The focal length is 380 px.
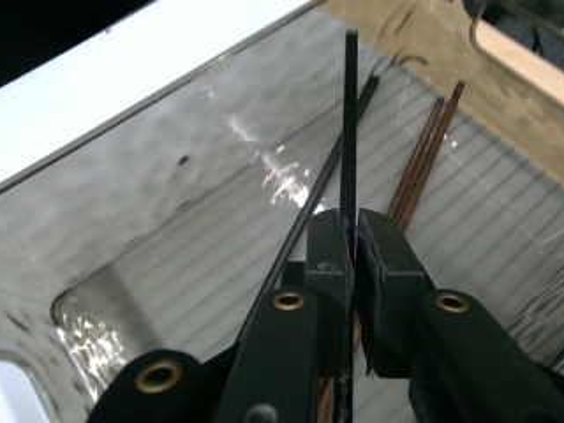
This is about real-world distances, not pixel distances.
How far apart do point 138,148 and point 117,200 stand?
28mm

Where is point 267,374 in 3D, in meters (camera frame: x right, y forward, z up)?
(-0.002, 0.051, -0.022)

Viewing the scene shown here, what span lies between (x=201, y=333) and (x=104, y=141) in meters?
0.095

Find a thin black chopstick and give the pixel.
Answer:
[348, 124]

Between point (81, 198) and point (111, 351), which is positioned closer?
point (81, 198)

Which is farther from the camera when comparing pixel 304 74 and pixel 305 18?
pixel 304 74

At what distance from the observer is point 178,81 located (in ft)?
0.497

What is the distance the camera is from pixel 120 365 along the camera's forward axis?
18.1 centimetres

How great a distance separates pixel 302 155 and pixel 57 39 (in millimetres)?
212

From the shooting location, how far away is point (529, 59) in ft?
0.595

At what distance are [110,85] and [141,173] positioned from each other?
11.3 centimetres

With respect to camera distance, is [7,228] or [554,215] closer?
[7,228]

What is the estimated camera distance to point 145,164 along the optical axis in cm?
17.1

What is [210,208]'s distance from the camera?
208mm

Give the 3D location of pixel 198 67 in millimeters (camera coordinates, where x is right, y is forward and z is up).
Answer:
(-32, 152, 56)

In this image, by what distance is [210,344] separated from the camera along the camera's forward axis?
0.590 ft

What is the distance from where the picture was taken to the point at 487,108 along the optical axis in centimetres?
21.3

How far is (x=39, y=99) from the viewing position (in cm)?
25.3
